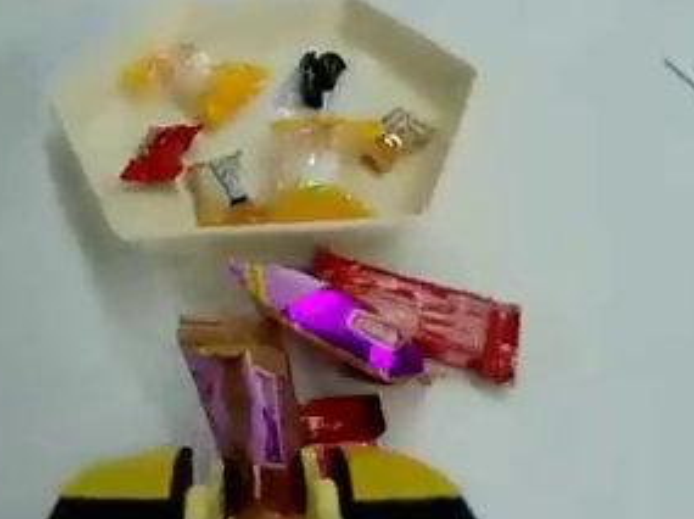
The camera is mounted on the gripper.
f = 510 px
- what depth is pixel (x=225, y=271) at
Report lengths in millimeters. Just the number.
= 210
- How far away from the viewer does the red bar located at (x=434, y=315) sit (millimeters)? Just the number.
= 188
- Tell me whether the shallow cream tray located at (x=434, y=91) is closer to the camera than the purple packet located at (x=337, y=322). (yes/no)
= No
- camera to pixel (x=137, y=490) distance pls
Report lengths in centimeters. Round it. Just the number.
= 8
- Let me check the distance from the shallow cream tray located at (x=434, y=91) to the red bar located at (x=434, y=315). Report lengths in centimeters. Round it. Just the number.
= 14
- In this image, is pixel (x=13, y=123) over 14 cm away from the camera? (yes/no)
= Yes
